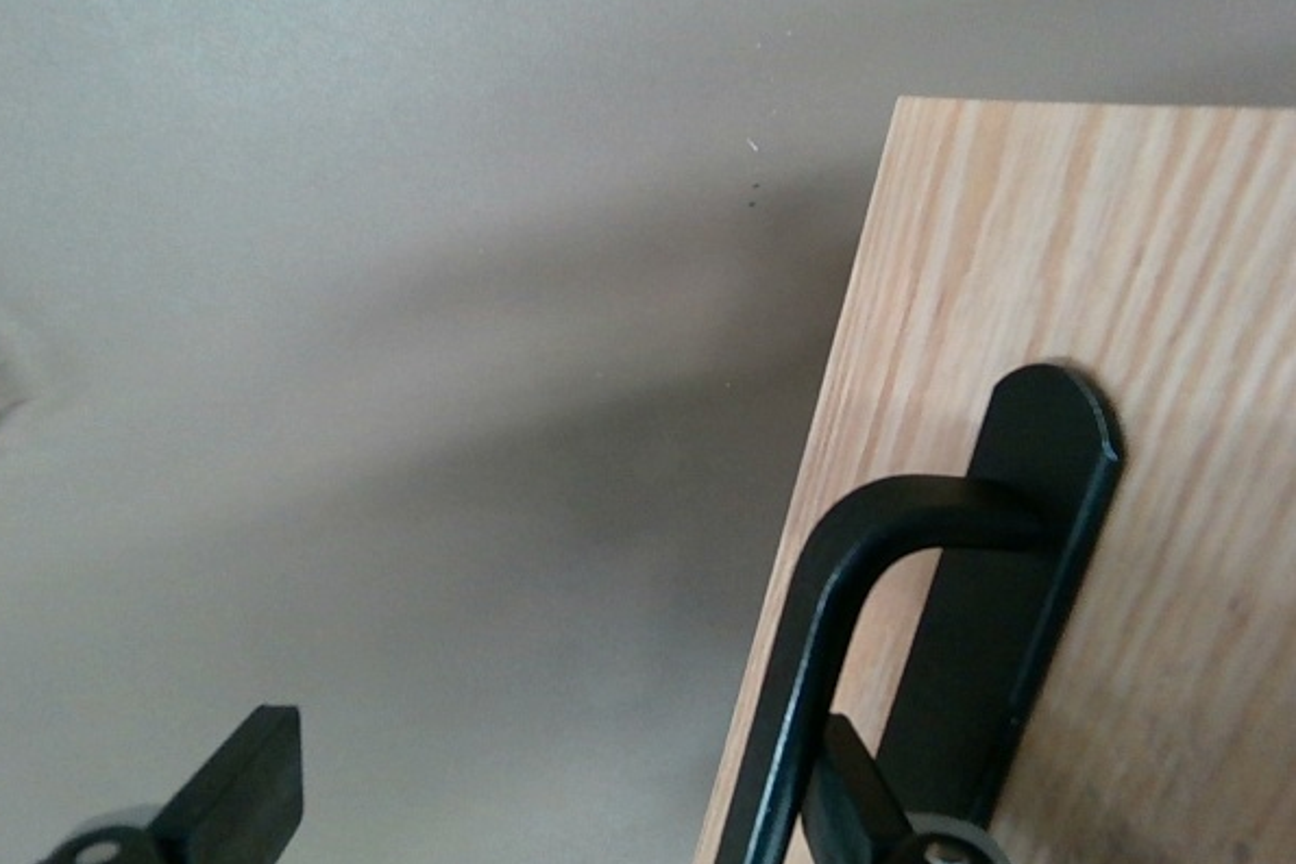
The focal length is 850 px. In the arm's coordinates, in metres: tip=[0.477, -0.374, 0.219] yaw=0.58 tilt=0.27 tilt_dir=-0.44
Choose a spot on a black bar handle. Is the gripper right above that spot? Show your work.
Black bar handle: pixel (826, 682)
Where the gripper would land: (499, 341)
Error right in the picture ≈ 0.041 m
Error up in the picture ≈ 0.022 m, after correcting for the viewing angle (in raw pixels, the point is below the landing spot)
Picture right, in the arm's axes = (cos(yaw), sin(yaw)) = (cos(0.58), sin(0.58)) = (0.836, 0.548)
Picture up, in the arm's axes = (-sin(yaw), cos(yaw)) = (-0.548, 0.836)
Move = error right · picture right + error up · picture up = 0.041 · (0.836, 0.548) + 0.022 · (-0.548, 0.836) = (0.022, 0.041) m
Target = tip + move = (0.477, -0.374) + (0.022, 0.041) = (0.499, -0.333) m
Length of the move = √(0.022² + 0.041²) = 0.047 m
Lined up (within 0.02 m)? 0.047 ≥ 0.02, so no
